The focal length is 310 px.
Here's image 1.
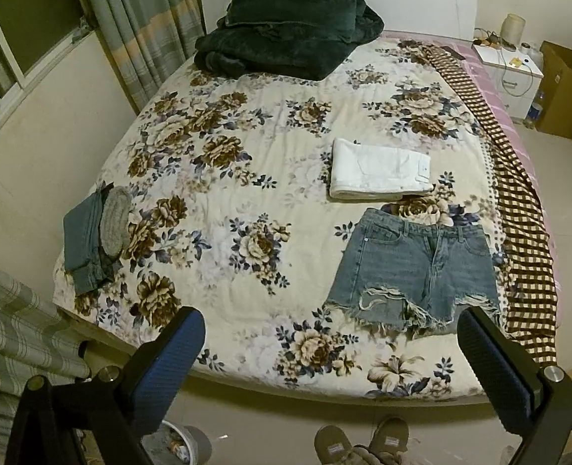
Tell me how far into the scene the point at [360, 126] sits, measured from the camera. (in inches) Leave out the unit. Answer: 46.3
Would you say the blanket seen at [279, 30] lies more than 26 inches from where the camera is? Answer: yep
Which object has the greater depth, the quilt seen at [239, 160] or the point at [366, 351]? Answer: quilt seen at [239, 160]
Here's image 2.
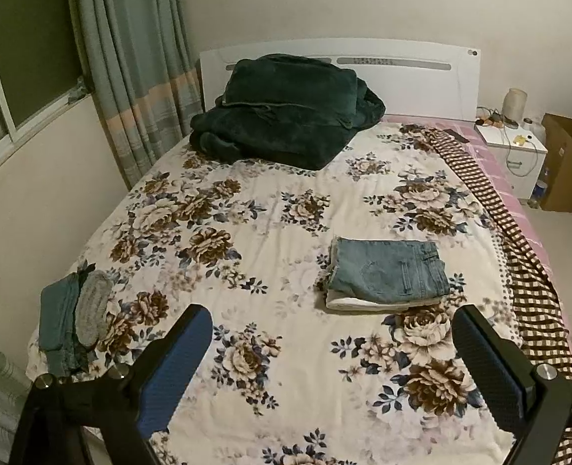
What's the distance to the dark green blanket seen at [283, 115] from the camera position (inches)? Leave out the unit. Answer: 59.1
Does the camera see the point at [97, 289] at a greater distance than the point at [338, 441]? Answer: yep
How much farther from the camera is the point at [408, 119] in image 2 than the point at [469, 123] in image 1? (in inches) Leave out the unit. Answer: 26.9
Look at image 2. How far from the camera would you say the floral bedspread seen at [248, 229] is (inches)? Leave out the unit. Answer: 46.4
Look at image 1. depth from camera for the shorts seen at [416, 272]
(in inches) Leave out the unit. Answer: 32.3
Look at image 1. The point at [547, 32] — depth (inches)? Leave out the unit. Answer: 49.2
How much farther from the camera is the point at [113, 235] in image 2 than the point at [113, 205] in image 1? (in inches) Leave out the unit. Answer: 7.5
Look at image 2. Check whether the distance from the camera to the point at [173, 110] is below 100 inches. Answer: yep
